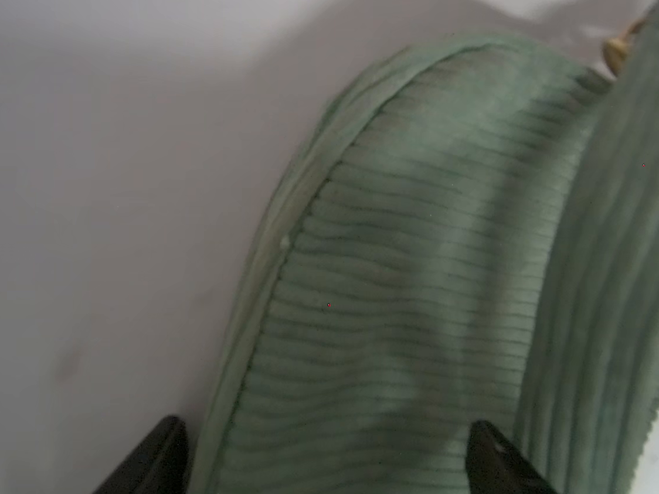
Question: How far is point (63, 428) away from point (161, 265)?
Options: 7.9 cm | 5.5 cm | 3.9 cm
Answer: 3.9 cm

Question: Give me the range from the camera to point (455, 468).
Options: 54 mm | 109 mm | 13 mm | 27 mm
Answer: 109 mm

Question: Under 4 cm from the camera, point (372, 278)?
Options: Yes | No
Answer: No

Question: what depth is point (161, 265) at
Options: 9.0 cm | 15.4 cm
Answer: 9.0 cm

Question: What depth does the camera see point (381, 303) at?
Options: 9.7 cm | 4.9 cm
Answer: 9.7 cm

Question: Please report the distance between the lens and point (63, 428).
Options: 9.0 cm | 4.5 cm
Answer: 9.0 cm

